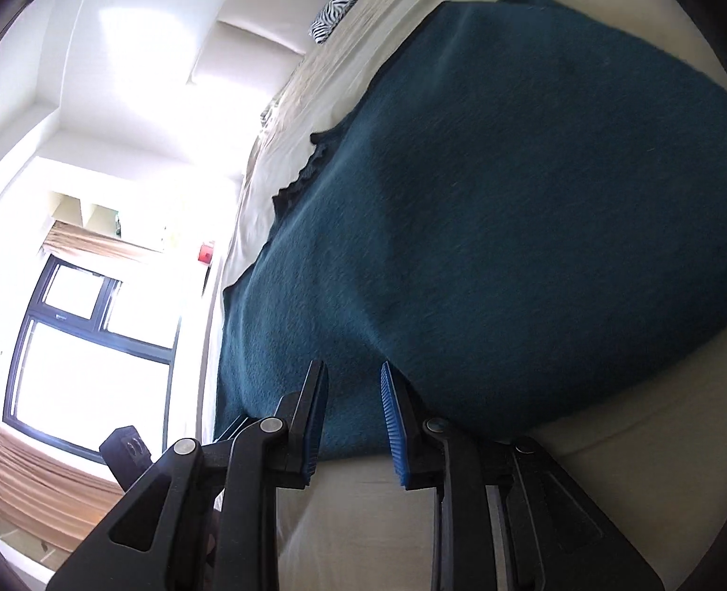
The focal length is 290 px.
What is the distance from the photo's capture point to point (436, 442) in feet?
0.219

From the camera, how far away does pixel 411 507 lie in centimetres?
9.2

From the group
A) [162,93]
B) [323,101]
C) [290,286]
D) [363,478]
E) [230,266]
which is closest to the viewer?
[363,478]

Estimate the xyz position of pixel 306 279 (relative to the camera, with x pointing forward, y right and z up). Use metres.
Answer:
(0.179, -0.035, 0.010)

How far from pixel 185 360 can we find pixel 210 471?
2.408 metres

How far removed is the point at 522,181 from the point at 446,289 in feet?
0.146

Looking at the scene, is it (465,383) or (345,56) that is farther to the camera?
(345,56)

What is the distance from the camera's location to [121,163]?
1.365m

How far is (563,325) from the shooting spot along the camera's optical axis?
2.45 inches

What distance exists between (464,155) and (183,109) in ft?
7.042

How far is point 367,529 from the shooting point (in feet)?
0.344

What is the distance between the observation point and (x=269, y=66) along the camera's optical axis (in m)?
1.157

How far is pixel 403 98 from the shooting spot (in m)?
0.137

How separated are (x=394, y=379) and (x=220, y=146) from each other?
2224mm

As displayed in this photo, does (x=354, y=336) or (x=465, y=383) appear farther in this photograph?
(x=354, y=336)

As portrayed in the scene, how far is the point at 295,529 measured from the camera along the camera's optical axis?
151 millimetres

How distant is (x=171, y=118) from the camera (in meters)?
1.395

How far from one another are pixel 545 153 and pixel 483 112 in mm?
32

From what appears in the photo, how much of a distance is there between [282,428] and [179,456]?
0.096 ft

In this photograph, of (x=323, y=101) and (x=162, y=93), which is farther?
(x=162, y=93)

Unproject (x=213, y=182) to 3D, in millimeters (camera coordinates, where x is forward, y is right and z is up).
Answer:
(1873, -1132, 858)

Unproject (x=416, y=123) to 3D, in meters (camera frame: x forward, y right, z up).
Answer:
(0.120, 0.026, 0.082)

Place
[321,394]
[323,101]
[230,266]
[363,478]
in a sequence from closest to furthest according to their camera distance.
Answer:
[321,394]
[363,478]
[323,101]
[230,266]
